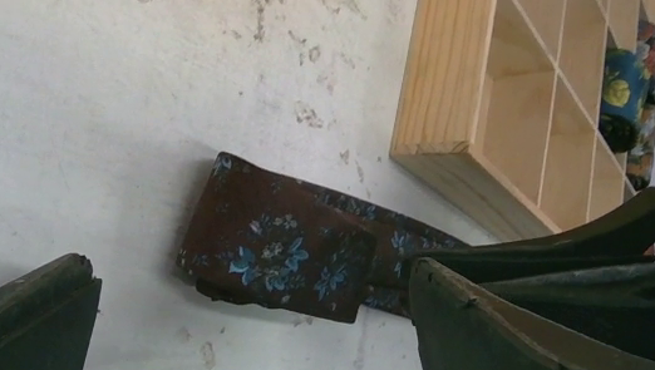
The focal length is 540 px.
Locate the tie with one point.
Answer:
[279, 255]

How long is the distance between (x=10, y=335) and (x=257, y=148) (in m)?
0.159

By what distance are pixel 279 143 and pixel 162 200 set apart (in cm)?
7.0

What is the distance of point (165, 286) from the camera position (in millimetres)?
203

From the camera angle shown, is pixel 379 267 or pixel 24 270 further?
pixel 379 267

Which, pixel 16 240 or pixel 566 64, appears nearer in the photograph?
pixel 16 240

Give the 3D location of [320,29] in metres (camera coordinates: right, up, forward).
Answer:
(-0.004, 0.079, 0.281)

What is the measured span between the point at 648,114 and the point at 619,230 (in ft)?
1.337

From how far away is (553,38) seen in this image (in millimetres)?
415

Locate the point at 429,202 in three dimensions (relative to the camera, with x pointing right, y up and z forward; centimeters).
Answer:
(6.6, -1.2, 36.5)

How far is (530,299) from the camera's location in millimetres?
206

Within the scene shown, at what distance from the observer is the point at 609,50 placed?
0.519 metres

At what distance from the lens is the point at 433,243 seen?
0.330m

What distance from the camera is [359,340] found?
0.302m

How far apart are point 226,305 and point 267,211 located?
0.053 m

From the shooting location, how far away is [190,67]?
0.215 meters

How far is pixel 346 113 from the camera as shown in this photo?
0.296m

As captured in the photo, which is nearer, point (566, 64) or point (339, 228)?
point (339, 228)
